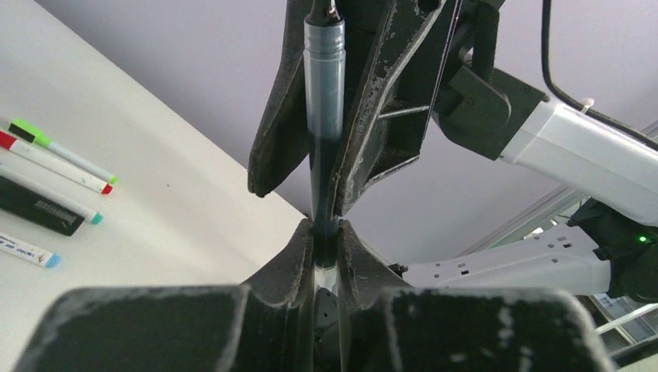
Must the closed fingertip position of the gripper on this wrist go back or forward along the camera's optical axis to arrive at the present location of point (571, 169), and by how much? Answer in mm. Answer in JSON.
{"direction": "forward", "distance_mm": 116}

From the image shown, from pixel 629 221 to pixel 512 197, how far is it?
36.7 cm

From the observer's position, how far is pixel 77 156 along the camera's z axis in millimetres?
364

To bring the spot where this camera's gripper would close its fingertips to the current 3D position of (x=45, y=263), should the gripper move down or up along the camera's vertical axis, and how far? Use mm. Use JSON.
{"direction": "down", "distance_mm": 47}

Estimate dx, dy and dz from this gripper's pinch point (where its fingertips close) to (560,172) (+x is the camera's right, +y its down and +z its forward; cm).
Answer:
(18.7, -3.0, 11.7)

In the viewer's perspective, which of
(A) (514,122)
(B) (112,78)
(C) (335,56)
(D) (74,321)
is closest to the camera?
(D) (74,321)

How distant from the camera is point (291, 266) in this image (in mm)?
92

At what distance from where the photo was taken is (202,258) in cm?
40.2

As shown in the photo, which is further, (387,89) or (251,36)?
(251,36)

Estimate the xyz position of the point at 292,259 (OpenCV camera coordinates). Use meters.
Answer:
(-0.011, 0.021, 0.098)

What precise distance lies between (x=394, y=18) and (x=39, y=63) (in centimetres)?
51.7

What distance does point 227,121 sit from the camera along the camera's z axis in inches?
24.52

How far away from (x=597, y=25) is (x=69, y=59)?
79.5 centimetres

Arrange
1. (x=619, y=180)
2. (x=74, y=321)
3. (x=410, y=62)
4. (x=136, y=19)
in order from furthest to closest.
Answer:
(x=136, y=19) > (x=619, y=180) > (x=410, y=62) > (x=74, y=321)

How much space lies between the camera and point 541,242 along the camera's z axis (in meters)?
0.347

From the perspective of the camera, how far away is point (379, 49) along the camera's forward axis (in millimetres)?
101

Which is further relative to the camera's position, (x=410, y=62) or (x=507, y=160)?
(x=507, y=160)

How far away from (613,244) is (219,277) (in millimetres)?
415

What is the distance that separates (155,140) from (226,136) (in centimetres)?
16.6

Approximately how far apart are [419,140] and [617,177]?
22.7cm

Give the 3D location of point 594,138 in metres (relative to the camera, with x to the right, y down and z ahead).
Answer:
(0.202, -0.037, 0.252)

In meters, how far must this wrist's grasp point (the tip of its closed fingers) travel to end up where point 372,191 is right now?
0.538

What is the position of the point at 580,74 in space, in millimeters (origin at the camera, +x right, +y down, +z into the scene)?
(419, -189, 554)

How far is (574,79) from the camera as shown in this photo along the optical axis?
1.829 ft

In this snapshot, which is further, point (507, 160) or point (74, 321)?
point (507, 160)

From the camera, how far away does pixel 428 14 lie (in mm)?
112

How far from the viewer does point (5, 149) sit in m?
0.323
